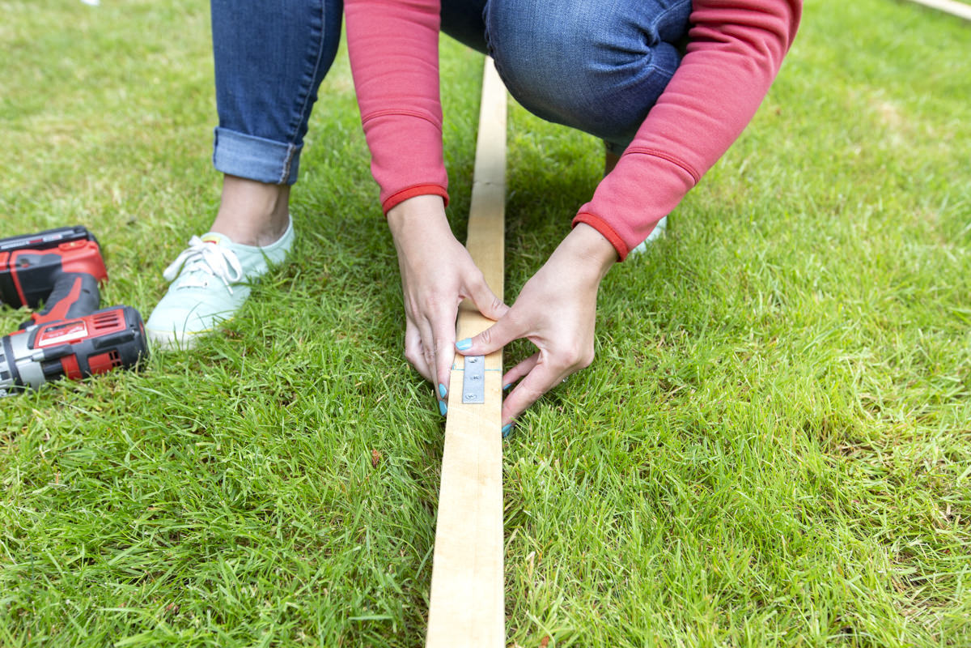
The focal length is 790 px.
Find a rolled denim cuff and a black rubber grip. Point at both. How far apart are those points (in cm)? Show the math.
Rolled denim cuff: at (256, 157), depth ~ 87.6 cm
Black rubber grip: at (78, 302), depth ~ 89.5 cm
Difference across the image ~ 25.9 cm
Depth difference = 89.5 - 87.6 = 1.9 cm
Distance = sqrt(difference across the image**2 + depth difference**2) = sqrt(25.9**2 + 1.9**2) = 26.0 cm
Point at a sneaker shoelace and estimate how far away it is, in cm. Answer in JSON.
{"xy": [204, 266], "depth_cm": 87.8}
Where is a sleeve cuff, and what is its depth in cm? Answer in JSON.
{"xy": [413, 193], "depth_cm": 72.8}
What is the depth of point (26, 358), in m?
0.80
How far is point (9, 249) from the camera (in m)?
0.92
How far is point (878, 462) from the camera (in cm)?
73.9
